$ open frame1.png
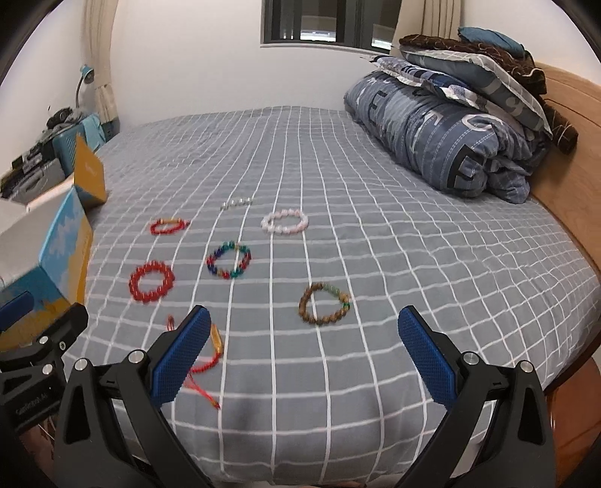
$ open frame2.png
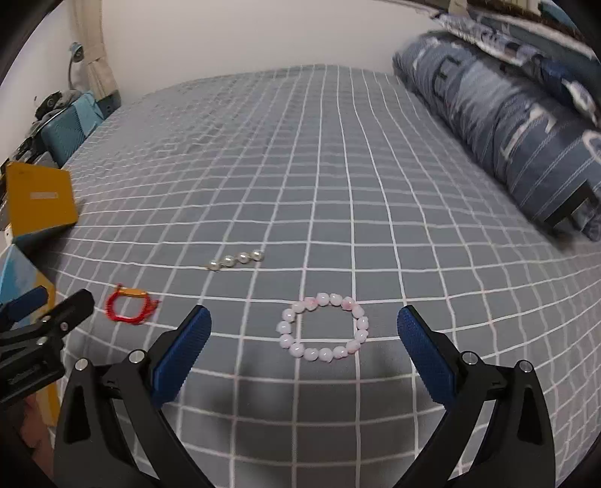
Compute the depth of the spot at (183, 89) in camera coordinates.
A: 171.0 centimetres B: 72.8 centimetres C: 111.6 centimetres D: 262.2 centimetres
B
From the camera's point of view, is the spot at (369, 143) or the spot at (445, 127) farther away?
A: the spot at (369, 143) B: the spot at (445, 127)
B
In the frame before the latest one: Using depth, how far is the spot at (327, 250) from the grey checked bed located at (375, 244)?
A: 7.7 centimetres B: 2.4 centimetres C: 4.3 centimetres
A
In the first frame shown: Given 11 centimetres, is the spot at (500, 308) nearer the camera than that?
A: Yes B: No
B
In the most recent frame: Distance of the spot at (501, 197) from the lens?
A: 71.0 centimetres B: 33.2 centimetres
B
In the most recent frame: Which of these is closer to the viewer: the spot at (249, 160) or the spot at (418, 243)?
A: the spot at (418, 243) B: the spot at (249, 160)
A
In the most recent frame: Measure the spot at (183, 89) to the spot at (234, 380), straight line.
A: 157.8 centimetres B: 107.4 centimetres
B
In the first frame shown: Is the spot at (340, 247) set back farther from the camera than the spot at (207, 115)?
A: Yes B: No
B
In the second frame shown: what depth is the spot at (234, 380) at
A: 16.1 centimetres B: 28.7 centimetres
A
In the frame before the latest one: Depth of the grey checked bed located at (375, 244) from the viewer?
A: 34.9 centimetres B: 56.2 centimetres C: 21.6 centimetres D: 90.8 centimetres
A
